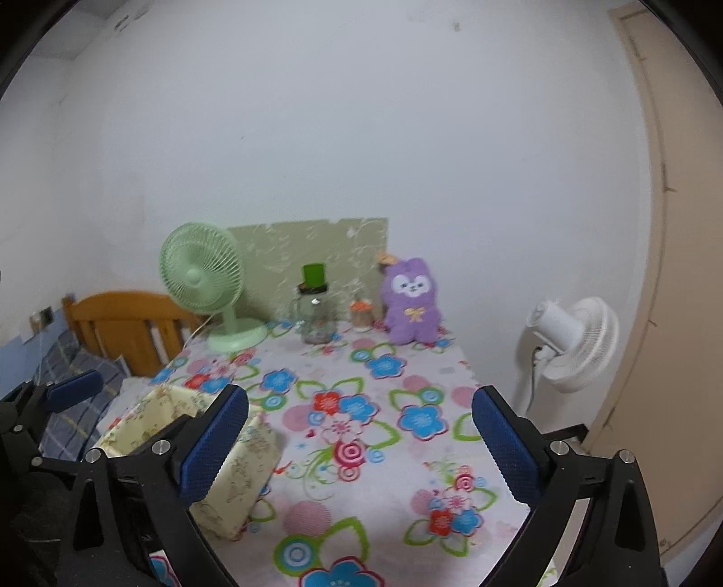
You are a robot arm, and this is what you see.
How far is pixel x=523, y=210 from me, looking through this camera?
66 centimetres
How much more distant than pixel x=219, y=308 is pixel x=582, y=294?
16 centimetres
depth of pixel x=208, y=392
49 centimetres
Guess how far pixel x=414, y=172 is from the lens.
64 centimetres
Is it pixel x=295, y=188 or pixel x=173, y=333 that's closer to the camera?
pixel x=295, y=188
